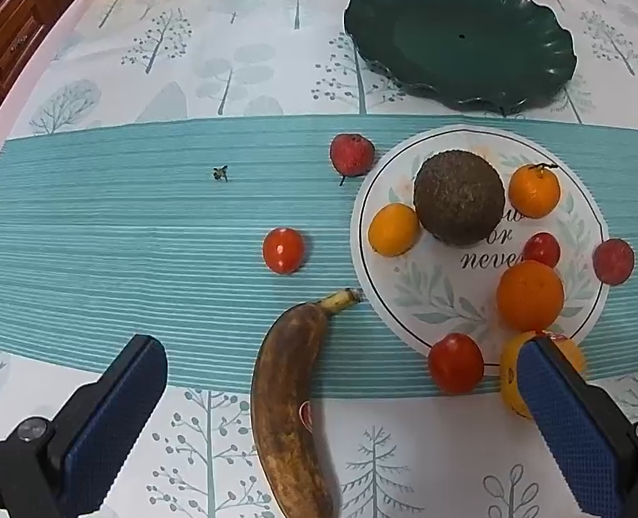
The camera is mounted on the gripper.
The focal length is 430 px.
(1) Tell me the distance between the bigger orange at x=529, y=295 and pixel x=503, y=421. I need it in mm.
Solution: Somewhere around 81 mm.
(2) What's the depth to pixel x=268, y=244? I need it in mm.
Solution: The depth is 280 mm.
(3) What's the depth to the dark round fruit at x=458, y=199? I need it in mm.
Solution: Depth: 250 mm.
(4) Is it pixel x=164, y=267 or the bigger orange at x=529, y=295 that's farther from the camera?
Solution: pixel x=164, y=267
